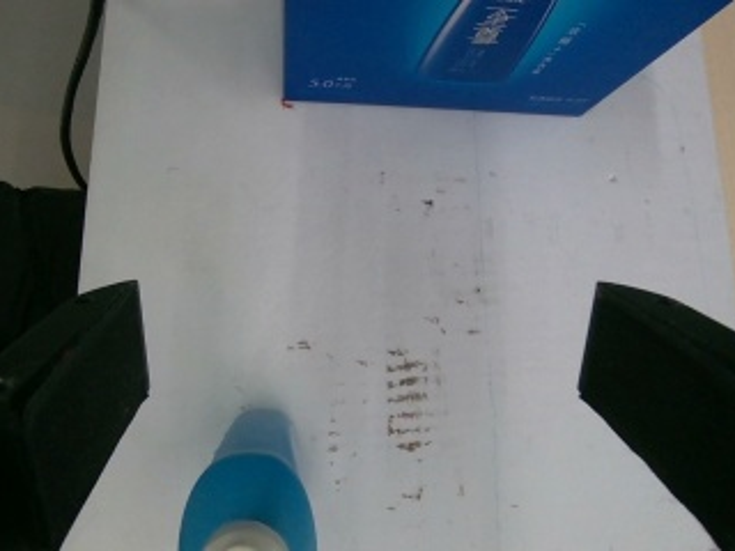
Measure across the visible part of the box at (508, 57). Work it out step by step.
True size ≈ 24.2 cm
Edge pixels: (285, 57), (658, 57)
Size in pixels = 658 − 285 = 373 px
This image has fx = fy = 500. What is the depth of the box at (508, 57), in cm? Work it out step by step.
Depth = focal length × true size ÷ size in pixels = 500 × 24.2 ÷ 373 = 32.4 cm
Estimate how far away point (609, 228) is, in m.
0.391
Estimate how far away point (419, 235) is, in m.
0.380
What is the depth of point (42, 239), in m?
0.482
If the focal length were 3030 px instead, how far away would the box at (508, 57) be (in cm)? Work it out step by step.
Depth = focal length × true size ÷ size in pixels = 3030 × 24.2 ÷ 373 = 196.6 cm
